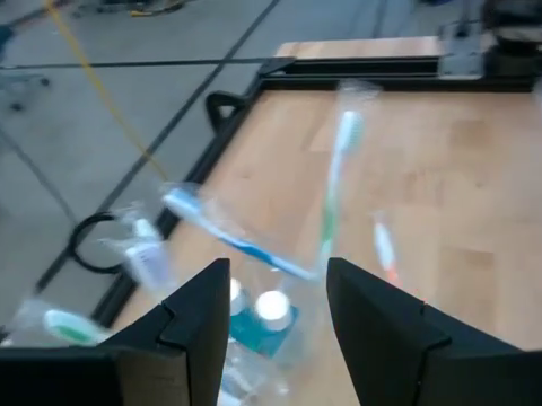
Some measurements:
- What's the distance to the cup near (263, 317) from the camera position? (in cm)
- The cup near (263, 317) sits about 25.3 cm away.
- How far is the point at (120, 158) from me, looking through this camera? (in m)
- It's 2.078 m away.
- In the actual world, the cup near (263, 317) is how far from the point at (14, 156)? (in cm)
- roughly 272.8 cm
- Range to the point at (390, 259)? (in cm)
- 37.5 cm.
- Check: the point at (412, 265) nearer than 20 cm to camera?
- no
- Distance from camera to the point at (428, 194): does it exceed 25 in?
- no
